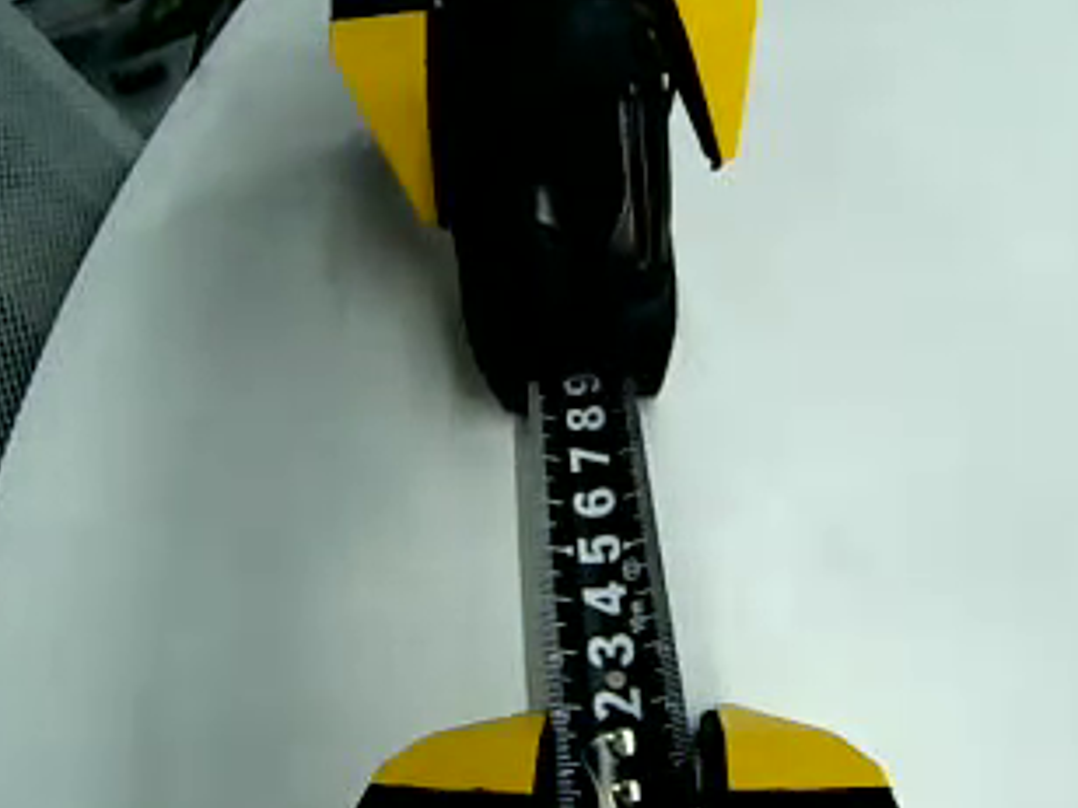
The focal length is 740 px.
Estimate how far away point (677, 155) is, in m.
0.226
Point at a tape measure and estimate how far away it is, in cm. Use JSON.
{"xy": [617, 715], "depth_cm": 11.1}
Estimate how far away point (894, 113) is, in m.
0.240
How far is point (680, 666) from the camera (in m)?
0.129
